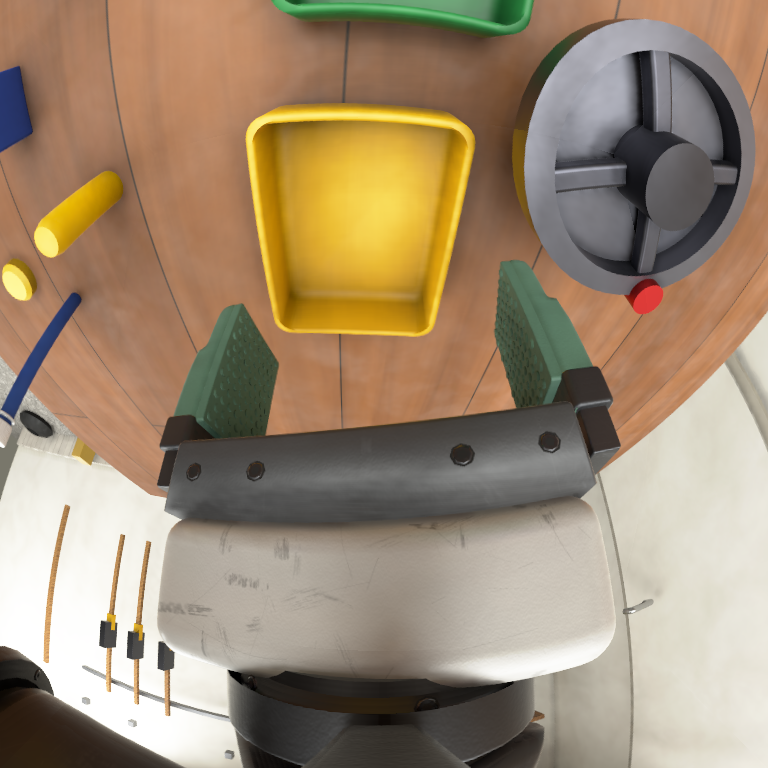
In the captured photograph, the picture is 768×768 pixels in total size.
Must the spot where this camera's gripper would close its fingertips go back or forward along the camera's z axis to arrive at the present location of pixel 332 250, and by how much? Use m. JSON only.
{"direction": "forward", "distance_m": 0.051}

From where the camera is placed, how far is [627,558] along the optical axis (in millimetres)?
1229

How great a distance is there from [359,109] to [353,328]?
0.116 m

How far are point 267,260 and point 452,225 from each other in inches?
3.43

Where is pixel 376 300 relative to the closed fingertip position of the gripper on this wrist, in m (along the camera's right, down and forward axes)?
(-0.001, -0.025, 0.076)

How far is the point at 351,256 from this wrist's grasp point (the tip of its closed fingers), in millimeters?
73

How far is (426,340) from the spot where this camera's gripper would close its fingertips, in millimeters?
123

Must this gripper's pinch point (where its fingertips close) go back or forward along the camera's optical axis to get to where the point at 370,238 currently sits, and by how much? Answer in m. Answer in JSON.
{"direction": "forward", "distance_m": 0.045}

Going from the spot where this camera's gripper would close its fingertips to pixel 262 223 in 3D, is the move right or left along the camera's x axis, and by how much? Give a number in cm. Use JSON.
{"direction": "left", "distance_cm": 5.0}

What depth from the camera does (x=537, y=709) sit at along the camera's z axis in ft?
4.747

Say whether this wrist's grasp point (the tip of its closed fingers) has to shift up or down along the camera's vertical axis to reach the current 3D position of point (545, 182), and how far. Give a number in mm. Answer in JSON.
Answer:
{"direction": "up", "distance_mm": 40}

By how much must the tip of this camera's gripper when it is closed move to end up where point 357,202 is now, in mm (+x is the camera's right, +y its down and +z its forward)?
(-10, -67, 28)

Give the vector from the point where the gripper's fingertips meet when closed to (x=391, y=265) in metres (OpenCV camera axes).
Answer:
(0.008, -0.043, 0.060)

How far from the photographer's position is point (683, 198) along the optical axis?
2.91 inches

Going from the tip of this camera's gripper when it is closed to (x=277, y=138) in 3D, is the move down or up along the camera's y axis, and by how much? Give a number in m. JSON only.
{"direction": "up", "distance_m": 0.088}

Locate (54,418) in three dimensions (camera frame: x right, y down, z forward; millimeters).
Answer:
(-2995, 314, 2043)

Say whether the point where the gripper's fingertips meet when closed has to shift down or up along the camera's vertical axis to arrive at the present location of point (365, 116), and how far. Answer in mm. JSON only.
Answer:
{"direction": "up", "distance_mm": 72}

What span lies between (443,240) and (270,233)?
8.2cm

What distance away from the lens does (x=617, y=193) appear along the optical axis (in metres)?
0.098

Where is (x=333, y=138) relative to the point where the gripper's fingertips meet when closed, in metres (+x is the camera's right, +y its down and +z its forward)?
(-0.020, -0.088, -0.001)
